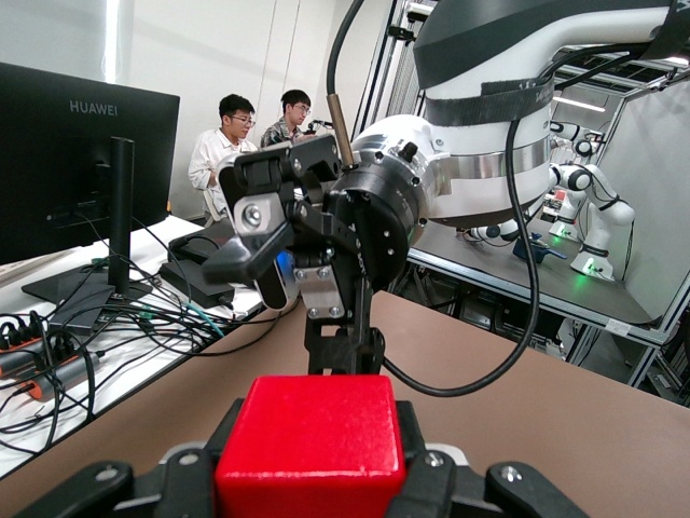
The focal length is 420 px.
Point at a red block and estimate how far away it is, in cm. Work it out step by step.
Position in the image: (315, 448)
Opposite edges: (225, 446), (401, 446)
Span in the image = 401 − 225 = 176 px
Actual span ≈ 4.7 cm
Distance from the camera = focal length × actual span ÷ span in the image = 420 × 4.7 ÷ 176 = 11.2 cm
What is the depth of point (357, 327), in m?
0.272
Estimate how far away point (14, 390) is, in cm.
59.8
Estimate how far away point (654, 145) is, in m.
2.445
